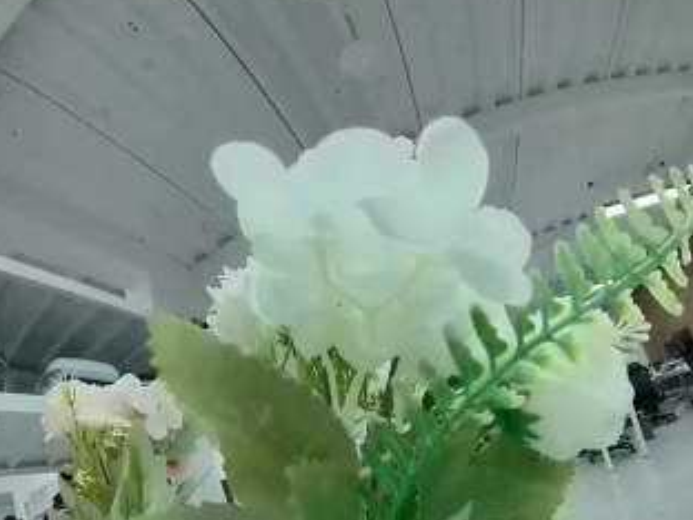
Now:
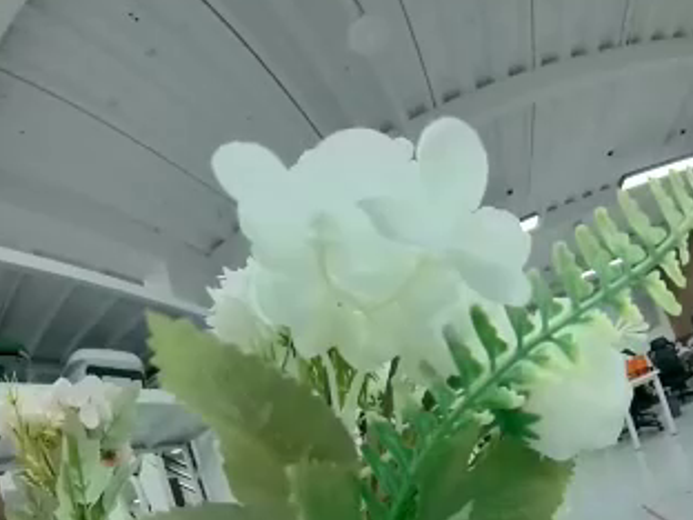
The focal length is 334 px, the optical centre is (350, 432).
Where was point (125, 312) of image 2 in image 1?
[105, 323]
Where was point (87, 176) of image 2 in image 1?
[75, 183]
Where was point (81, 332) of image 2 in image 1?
[59, 341]
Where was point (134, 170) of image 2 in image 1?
[122, 179]
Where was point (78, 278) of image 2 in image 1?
[60, 288]
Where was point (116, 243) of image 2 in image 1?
[100, 251]
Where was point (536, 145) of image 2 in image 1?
[518, 174]
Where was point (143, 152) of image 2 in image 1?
[132, 162]
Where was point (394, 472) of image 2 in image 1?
moved
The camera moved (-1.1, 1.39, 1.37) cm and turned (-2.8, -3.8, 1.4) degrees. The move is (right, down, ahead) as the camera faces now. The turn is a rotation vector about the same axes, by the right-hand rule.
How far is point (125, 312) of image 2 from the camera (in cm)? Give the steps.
Match in image 1: (105, 323)
Lens distortion: too large to triangulate
Depth: about 112.7 cm
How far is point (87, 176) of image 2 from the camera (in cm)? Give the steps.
Match in image 1: (75, 183)
Lens distortion: too large to triangulate
Depth: about 128.1 cm
